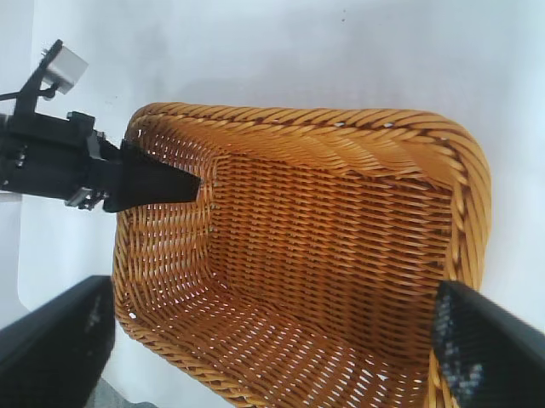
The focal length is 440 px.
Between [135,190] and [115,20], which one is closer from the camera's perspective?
[135,190]

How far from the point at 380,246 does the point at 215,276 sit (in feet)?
0.529

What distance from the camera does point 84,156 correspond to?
0.926ft

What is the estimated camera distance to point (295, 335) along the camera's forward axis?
1.097 ft

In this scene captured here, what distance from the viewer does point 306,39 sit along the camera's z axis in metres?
0.357

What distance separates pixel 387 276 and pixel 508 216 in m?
0.085

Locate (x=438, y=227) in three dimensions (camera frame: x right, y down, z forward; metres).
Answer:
(0.106, 0.021, 0.285)

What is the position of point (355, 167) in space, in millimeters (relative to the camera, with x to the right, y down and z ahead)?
(57, -19, 311)

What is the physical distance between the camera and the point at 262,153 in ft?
1.140

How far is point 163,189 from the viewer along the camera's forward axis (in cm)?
32.1

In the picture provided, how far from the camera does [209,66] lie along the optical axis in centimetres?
42.1

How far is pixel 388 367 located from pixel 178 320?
0.165m

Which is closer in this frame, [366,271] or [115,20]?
[366,271]

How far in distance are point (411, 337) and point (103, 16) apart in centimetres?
49.2

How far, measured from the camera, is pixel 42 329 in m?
0.088

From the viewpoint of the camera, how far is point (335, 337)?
1.064 feet

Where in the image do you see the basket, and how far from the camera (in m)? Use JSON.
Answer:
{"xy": [341, 247], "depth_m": 0.325}
